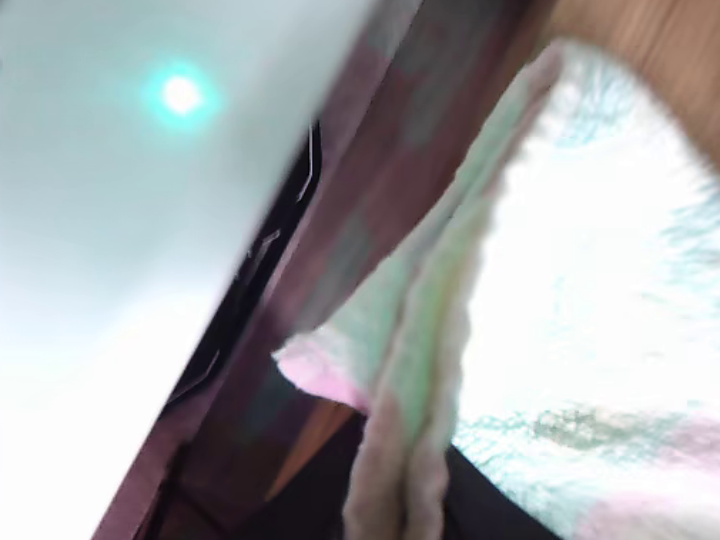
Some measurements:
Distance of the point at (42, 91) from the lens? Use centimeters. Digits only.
13.4
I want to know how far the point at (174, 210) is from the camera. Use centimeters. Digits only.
14.0
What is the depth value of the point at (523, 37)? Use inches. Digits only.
6.3
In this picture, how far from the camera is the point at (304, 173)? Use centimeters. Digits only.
14.9
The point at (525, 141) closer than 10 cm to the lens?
No.
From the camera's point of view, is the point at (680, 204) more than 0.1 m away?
Yes.
